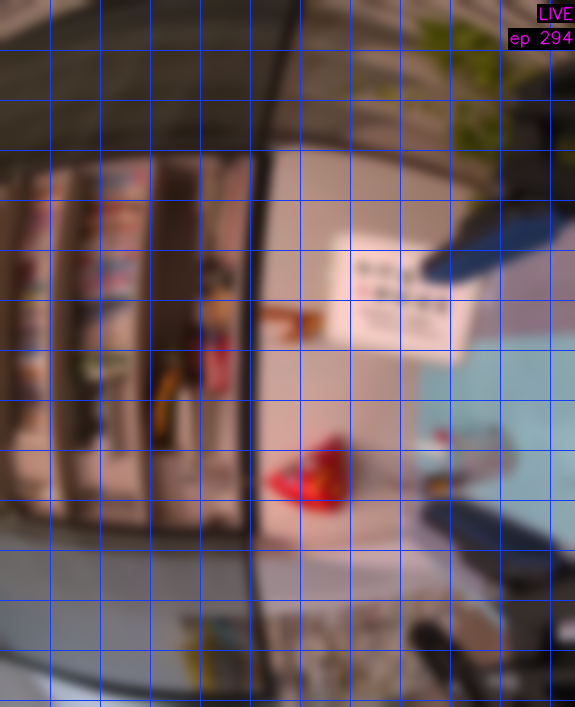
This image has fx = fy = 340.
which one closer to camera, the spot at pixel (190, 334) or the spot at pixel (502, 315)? That's the spot at pixel (502, 315).
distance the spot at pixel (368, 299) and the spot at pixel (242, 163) 60.8 cm
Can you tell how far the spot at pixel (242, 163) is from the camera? About 84.5 cm from the camera.
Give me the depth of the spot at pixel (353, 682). 93.8 cm from the camera.
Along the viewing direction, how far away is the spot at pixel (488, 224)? 7.8 cm, roughly.
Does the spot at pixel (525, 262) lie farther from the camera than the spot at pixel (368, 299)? no
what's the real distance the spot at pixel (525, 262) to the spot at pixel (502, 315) It's about 8.8 cm.
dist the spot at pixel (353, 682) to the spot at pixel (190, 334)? My estimate is 156.4 cm.
